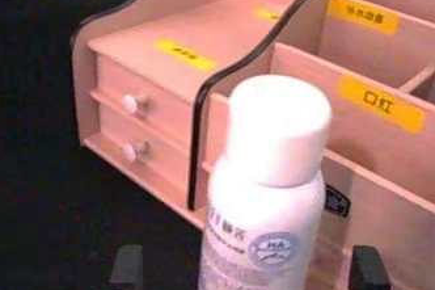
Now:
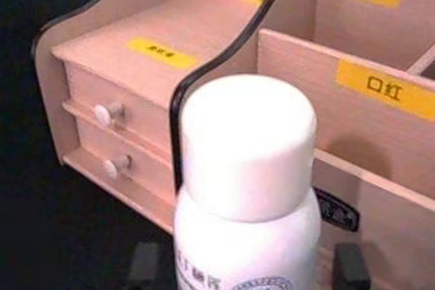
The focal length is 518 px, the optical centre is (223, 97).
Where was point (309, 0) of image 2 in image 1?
[318, 21]
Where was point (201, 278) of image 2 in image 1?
[229, 230]
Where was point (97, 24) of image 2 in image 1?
[128, 23]
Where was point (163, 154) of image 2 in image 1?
[181, 143]
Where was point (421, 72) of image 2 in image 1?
[410, 91]
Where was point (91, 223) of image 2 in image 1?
[108, 199]
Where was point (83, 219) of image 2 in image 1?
[101, 195]
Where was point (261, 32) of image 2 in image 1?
[276, 44]
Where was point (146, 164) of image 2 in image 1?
[163, 151]
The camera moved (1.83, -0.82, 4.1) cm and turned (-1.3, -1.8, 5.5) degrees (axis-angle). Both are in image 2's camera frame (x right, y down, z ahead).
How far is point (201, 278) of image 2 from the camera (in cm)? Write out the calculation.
Match in image 1: (229, 230)
Lens distortion: small
Corrected for the turn = (229, 230) rotated by (1.3, 1.8, -5.5) degrees = (257, 216)
Shift in y = 216 - 278 = -62 px
Pixels from centre = 216 - 97 = 119 px
Depth = (focal length × move down - pixels from centre × move ahead) / shift = (518 × (-0.82) - 119 × 4.1) / (-62) = (-424.76 - 487.9) / (-62) = -912.66 / (-62) = 14.7 cm
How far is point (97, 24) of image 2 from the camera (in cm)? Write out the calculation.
Match in image 1: (128, 23)
Lens distortion: small
Corrected for the turn = (128, 23) rotated by (1.3, 1.8, -5.5) degrees = (137, 20)
Shift in x = 137 - 97 = 40 px
Pixels from centre = 137 - 223 = -86 px
Depth = (focal length × move right - pixels from centre × move ahead) / shift = (518 × 1.83 - (-86) × 4.1) / 40 = (947.94 - (-352.6)) / 40 = 1300.54 / 40 = 32.5 cm
